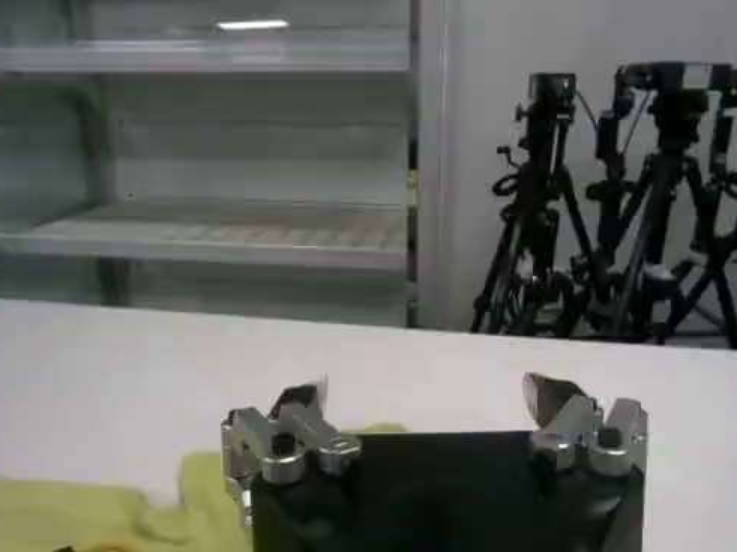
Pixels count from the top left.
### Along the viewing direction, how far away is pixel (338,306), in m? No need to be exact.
1.41 m

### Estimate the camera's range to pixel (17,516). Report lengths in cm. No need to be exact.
30 cm

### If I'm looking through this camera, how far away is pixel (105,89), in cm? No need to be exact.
139 cm

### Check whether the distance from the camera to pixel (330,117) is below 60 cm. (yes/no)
No

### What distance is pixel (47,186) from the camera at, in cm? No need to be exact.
130 cm

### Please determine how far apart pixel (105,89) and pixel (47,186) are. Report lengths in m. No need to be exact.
0.30 m

